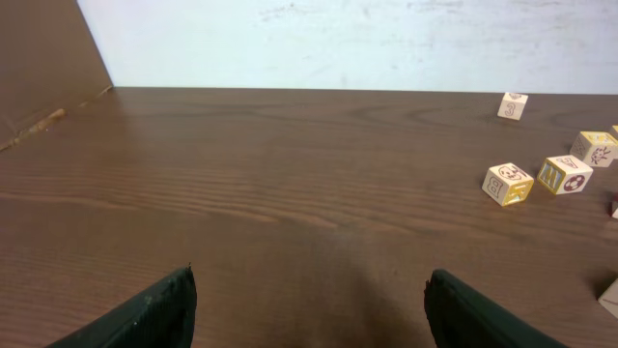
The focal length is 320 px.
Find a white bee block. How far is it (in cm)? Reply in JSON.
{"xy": [514, 101], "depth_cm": 45.2}
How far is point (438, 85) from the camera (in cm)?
55.1
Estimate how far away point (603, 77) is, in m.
0.504
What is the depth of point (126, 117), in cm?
54.4
